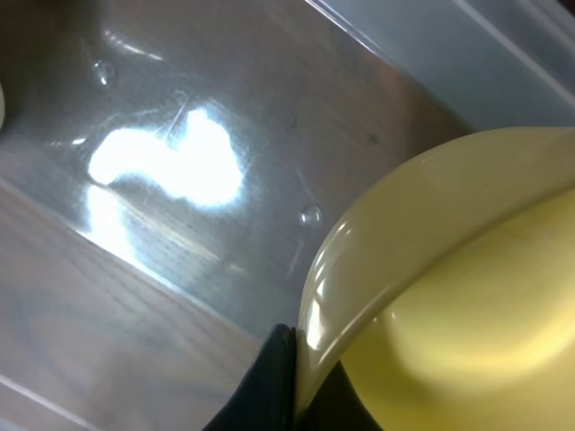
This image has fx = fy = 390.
Query: How far is the point at (550,321) from me, looking through this camera? Reply in plain English.
Result: Somewhere near 135 millimetres.
Query: Quick sanity check: the point at (171,133) more than 400 millimetres out from the camera? (Y/N)
Result: N
Query: Let me know whether the point at (238,369) is farther from the camera than 100 millimetres. (Y/N)
Result: Y
